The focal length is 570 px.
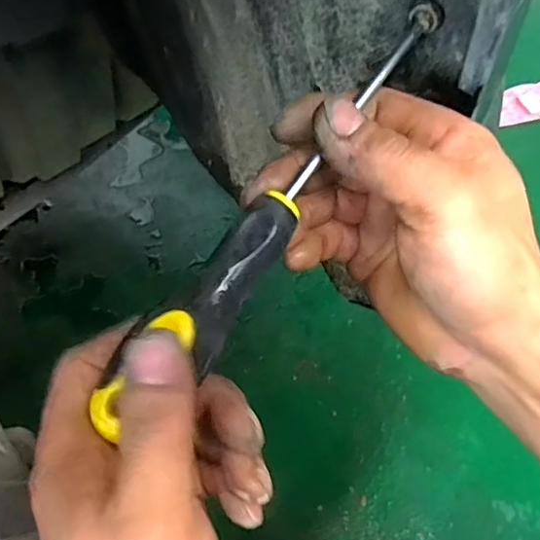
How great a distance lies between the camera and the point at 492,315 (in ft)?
0.688

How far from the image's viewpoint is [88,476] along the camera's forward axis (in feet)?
0.584

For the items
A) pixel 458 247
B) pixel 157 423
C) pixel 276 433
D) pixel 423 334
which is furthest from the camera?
pixel 276 433

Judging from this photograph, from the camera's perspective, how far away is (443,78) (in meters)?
0.273

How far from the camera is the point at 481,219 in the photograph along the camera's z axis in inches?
8.06

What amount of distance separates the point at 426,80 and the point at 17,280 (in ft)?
3.256

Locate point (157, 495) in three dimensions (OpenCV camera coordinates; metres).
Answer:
(-0.034, 0.069, 0.165)

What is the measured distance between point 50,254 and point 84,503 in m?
1.035

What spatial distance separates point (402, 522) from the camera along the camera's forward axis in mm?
740

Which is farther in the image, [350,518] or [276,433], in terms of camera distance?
[276,433]

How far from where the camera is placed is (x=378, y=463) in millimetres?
794

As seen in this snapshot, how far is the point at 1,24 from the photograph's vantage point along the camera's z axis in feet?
1.469

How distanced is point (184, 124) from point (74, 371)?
37.1cm

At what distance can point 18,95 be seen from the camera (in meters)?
0.518

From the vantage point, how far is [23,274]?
1.101 meters

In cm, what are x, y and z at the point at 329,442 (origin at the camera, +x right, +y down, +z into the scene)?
(8.6, 25.3, 80.4)

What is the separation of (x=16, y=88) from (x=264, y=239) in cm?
40.1

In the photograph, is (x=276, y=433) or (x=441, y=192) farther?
(x=276, y=433)

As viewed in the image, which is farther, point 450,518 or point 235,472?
point 450,518

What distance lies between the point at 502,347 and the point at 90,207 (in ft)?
3.708

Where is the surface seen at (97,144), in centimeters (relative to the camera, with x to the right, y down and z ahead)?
(-19.4, -13.8, 64.7)

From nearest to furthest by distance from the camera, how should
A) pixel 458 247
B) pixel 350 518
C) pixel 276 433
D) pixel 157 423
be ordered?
pixel 157 423 → pixel 458 247 → pixel 350 518 → pixel 276 433

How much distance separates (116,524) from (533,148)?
1.318 meters
